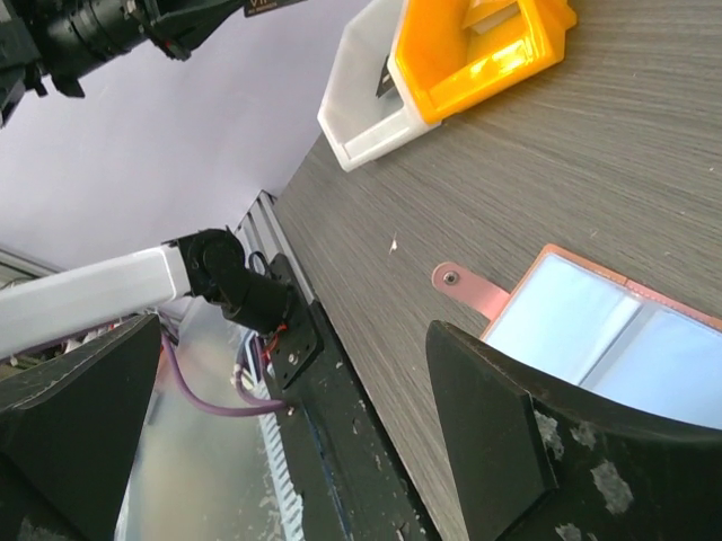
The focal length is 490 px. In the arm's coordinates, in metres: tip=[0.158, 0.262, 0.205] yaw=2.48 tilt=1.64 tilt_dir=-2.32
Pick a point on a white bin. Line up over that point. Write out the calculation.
White bin: at (386, 124)
Going straight down, the gripper lands at: (611, 483)
Offset right in the image ≈ -0.036 m
Offset up in the image ≈ 0.346 m
Image right, in the arm's axes = (cos(yaw), sin(yaw)) = (cos(2.48), sin(2.48)) = (-0.789, 0.614)
Image up, in the arm's axes = (-sin(yaw), cos(yaw)) = (-0.614, -0.789)
Move = offset right · image right + offset up · image up = -0.036 · (-0.789, 0.614) + 0.346 · (-0.614, -0.789) = (-0.184, -0.295) m
New position = tip + move = (0.158, 0.262) + (-0.184, -0.295) = (-0.026, -0.033) m
Length of the move = √((-0.184)² + (-0.295)²) = 0.348 m
Lined up already (within 0.02 m)? 0.348 ≥ 0.02, so no
